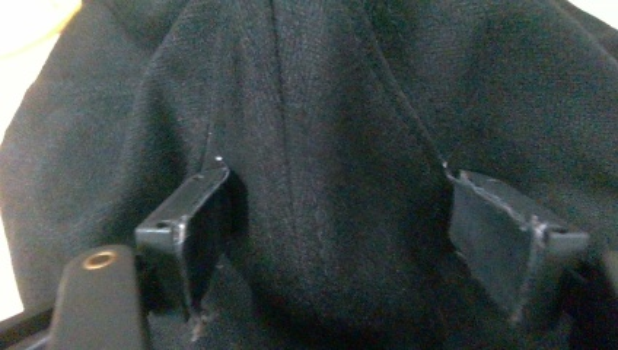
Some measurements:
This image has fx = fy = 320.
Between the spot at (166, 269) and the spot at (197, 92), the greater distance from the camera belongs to the spot at (197, 92).
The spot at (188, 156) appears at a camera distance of 5 in.
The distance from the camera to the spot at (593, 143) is 4 in.
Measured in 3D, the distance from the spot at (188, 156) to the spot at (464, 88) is 4 in.
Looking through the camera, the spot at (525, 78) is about 4 in away.
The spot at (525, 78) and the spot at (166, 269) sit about 5 in from each other.
